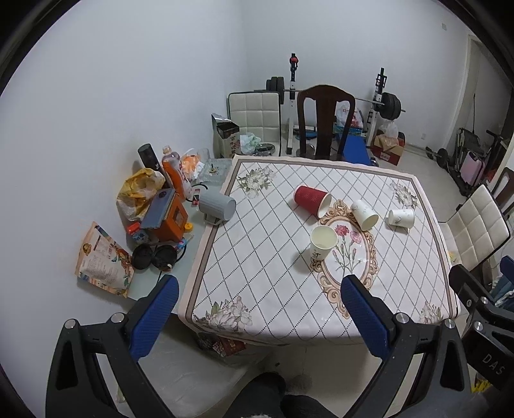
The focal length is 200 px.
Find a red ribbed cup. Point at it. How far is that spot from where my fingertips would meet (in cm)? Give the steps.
Where the fingertips would meet: at (257, 269), depth ≈ 13.1 cm
Red ribbed cup: at (316, 201), depth ≈ 60.0 cm
Forward = object depth − fingertip depth = 60.0 − 13.1 = 46.9 cm
Right of the fingertips ≈ 18.4 cm
Down from the fingertips ≈ -8.8 cm
Straight-line distance = √(forward² + right² + down²) = √(46.9² + 18.4² + (-8.8)²) = 51.1 cm
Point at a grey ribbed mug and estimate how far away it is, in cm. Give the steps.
Pixel: (218, 206)
Opposite edges: (198, 202), (233, 215)
Apparent span = √((233 − 198)² + (215 − 202)²) = 37 px
Actual span ≈ 12.4 cm
Depth = focal length × actual span ÷ apparent span = 200 × 12.4 ÷ 37 = 67.0 cm
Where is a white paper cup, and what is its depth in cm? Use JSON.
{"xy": [366, 216], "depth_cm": 55.6}
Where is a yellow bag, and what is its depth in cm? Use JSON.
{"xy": [138, 190], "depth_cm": 55.6}
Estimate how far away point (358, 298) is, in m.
0.087
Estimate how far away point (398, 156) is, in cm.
187.2
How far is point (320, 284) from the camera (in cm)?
50.6
